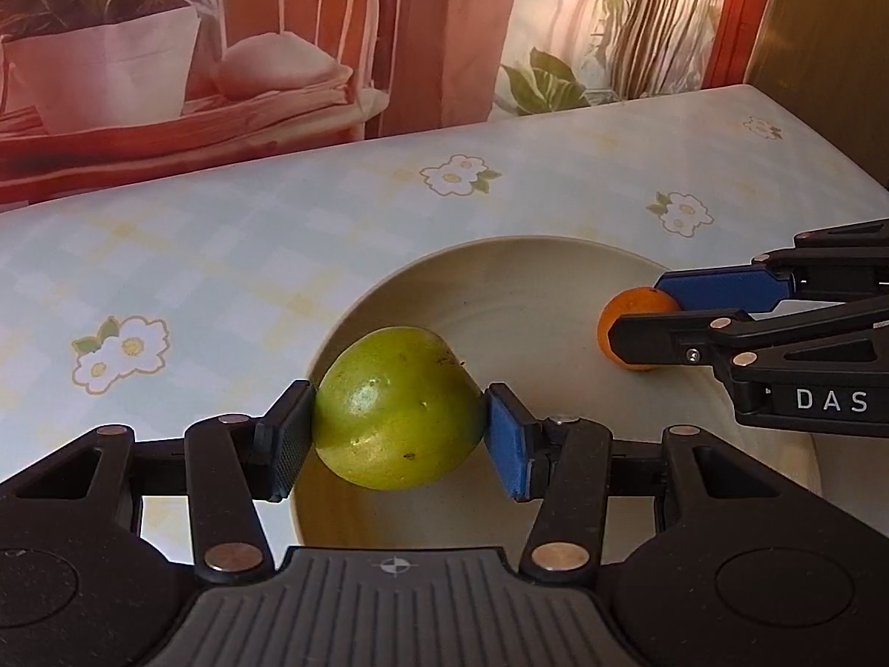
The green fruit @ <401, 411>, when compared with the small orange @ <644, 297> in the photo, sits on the left.
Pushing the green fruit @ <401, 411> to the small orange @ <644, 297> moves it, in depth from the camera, farther
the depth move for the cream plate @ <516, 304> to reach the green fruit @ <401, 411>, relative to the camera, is closer
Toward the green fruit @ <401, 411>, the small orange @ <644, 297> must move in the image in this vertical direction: down.
